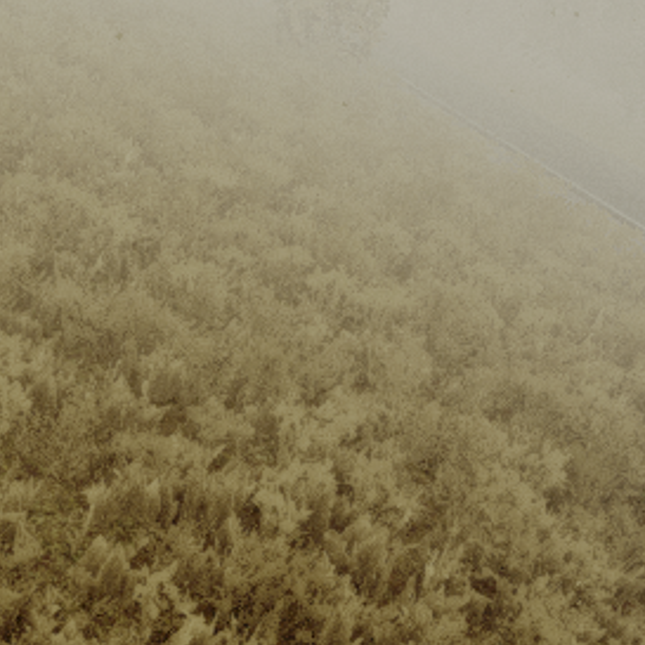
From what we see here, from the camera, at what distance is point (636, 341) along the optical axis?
9.95 m

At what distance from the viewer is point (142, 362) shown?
5480 mm

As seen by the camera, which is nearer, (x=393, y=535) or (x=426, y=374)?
(x=393, y=535)

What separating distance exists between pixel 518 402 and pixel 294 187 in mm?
4549

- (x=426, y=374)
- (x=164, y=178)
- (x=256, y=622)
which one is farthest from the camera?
(x=164, y=178)

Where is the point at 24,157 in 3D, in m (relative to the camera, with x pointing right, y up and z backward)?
(-3.08, 1.72, -7.64)

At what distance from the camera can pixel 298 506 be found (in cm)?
498

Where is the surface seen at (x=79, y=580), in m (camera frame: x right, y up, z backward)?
(-1.25, -1.31, -3.93)

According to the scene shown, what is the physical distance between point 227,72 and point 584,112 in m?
22.9

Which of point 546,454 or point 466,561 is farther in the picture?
point 546,454

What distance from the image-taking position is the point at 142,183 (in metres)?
7.60

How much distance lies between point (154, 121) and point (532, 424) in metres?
6.12

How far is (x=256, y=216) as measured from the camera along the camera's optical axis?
27.5ft

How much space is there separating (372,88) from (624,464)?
43.2 feet

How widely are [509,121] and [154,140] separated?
51.0 ft

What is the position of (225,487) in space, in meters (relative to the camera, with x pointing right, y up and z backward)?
(-0.59, -0.99, -4.62)

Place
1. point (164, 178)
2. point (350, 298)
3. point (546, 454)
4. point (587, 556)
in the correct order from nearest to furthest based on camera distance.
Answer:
point (587, 556)
point (546, 454)
point (350, 298)
point (164, 178)

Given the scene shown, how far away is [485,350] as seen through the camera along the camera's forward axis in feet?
26.4

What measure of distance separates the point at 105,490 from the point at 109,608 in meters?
0.75

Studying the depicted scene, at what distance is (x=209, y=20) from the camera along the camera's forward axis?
2028 centimetres

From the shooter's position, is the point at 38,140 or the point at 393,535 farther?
the point at 38,140
